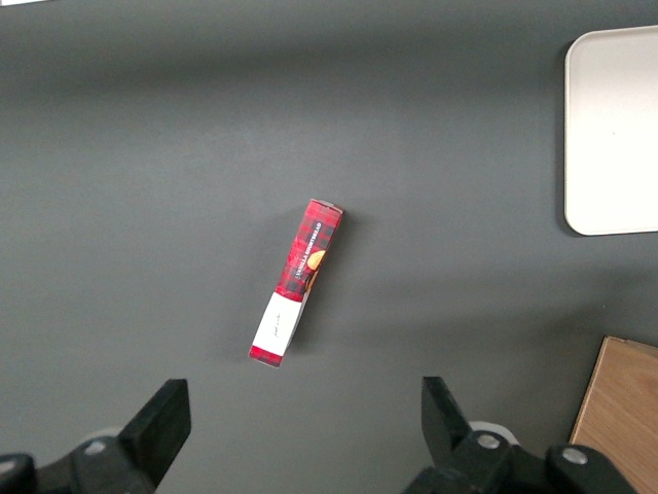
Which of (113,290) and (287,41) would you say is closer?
(287,41)

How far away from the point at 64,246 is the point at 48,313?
103mm

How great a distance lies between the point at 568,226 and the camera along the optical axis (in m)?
0.541

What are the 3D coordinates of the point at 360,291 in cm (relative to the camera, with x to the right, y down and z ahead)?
(4.0, 5.5, 55.9)

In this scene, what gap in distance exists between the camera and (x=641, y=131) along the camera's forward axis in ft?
1.719

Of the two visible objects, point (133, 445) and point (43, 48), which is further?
point (43, 48)

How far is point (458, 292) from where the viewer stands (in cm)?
55.6

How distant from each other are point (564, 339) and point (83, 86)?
2.458 ft

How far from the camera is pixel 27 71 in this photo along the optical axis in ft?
1.754

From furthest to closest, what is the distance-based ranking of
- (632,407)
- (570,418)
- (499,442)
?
(570,418) → (632,407) → (499,442)

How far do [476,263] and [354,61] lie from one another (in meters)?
0.318

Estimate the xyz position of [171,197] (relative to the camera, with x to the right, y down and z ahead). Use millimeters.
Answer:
(-223, -77, 552)

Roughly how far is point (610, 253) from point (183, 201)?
1.945ft

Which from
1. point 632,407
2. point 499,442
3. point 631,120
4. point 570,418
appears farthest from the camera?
point 570,418

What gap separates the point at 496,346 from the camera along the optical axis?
0.565m

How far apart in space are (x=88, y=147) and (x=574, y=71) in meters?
0.656

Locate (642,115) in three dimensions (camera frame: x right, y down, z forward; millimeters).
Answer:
(407, -179, 521)

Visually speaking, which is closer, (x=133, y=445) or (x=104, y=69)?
(x=133, y=445)

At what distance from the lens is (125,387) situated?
59.1 cm

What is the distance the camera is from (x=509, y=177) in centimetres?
53.4

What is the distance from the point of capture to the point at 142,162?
0.547 metres

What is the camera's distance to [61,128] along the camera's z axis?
1.783 feet

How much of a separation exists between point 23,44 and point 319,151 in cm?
41.9
